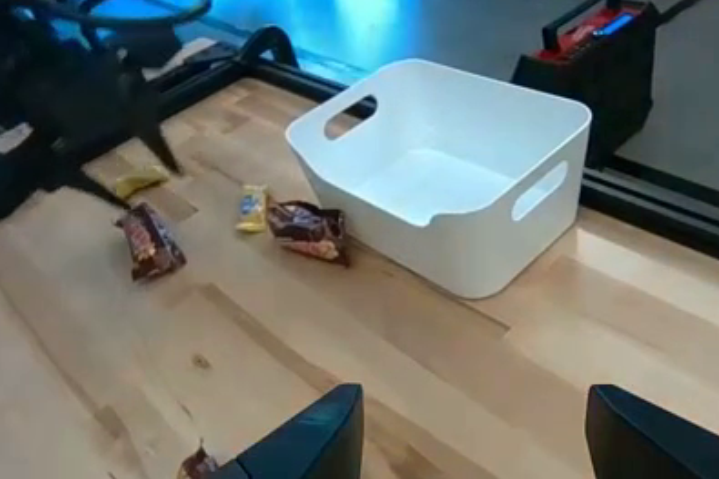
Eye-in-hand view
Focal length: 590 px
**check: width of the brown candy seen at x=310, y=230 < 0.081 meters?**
yes

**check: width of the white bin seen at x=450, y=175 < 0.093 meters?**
no

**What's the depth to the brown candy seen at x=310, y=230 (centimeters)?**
about 43.5 centimeters

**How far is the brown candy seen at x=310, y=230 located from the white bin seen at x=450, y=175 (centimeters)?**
about 13.2 centimeters

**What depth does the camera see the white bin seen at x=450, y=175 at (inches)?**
about 19.5 inches

